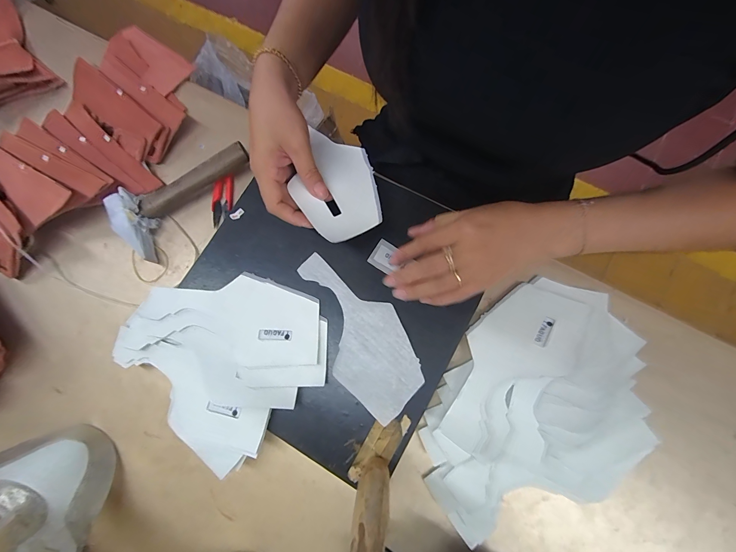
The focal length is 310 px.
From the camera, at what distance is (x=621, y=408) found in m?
0.296

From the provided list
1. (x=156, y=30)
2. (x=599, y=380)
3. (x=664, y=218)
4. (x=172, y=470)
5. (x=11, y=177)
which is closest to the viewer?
(x=664, y=218)

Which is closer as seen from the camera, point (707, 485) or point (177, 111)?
point (707, 485)

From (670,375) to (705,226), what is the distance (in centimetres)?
17.7

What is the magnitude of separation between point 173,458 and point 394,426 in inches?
9.67

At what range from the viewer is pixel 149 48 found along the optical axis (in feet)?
1.488

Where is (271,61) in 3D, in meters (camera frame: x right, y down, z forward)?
(-0.088, -0.195, 0.281)

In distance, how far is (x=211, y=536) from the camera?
0.318 m

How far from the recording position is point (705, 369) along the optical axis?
33.1cm

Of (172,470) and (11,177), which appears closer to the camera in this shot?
(172,470)

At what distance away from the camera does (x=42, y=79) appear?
428 millimetres

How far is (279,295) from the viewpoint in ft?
1.126

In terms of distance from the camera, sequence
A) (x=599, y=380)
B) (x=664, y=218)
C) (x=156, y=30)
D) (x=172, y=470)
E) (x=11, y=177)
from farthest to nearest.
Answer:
(x=156, y=30)
(x=11, y=177)
(x=172, y=470)
(x=599, y=380)
(x=664, y=218)

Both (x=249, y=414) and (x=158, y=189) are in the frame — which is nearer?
(x=249, y=414)

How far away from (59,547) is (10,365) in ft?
0.707

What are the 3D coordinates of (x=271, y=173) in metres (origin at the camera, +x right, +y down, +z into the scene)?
(-0.091, -0.096, 0.291)

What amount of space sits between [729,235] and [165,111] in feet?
2.008

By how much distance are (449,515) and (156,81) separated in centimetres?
64.5

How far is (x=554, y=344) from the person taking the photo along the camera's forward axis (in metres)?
0.321

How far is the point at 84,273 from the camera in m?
0.378

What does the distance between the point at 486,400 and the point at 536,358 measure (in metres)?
0.069

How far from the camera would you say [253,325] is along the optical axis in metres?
0.332

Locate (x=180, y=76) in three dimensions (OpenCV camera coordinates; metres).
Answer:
(-0.265, -0.282, 0.437)
